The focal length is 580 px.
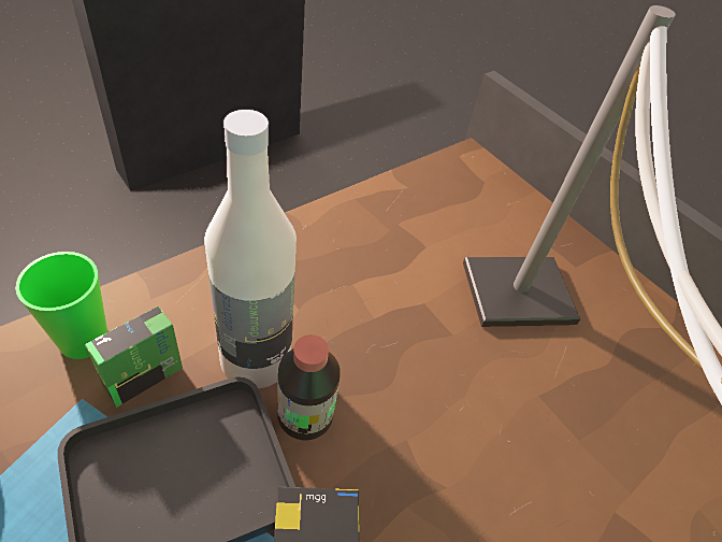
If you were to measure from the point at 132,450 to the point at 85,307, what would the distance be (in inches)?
5.56

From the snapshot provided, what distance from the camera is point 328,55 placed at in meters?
2.427

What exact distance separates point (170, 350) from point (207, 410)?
0.231 ft

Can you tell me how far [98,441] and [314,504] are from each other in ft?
0.835

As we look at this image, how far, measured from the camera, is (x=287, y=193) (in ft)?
6.070

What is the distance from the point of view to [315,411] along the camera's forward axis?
1.722 ft

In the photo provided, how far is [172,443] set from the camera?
545 millimetres

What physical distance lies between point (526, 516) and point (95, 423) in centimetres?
41.1

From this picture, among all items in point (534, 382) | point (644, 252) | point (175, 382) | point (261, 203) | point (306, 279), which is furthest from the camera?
point (644, 252)

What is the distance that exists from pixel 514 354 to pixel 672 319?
0.219 metres

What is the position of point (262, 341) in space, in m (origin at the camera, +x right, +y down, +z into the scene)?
(-0.091, 0.065, 0.535)

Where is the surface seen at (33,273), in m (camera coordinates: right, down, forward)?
(-0.317, 0.003, 0.550)

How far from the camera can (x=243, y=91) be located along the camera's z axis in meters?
1.780

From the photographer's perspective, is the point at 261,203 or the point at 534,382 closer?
the point at 261,203

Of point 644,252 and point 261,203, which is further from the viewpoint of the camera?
point 644,252

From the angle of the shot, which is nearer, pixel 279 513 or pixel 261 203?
pixel 279 513

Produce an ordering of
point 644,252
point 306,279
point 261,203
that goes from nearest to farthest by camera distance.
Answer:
point 261,203 → point 306,279 → point 644,252

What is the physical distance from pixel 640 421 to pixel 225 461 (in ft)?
1.424

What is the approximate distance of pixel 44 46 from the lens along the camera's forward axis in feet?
7.351

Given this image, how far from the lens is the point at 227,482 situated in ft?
1.732

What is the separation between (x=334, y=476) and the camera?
0.549 metres

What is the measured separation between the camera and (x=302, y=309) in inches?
26.45

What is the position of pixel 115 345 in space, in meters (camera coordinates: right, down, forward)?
(-0.224, 0.068, 0.521)
